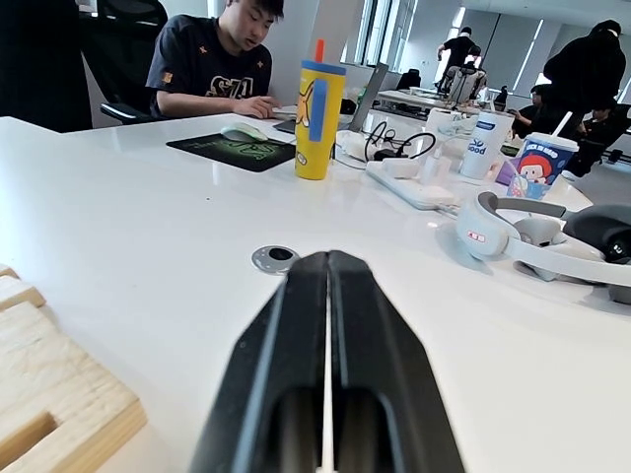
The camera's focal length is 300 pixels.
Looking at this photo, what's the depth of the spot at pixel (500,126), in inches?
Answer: around 29.5 inches
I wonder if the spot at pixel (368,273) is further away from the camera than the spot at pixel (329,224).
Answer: no
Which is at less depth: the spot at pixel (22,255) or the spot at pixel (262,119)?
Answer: the spot at pixel (22,255)
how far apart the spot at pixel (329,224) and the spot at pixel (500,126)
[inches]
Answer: around 23.2 inches
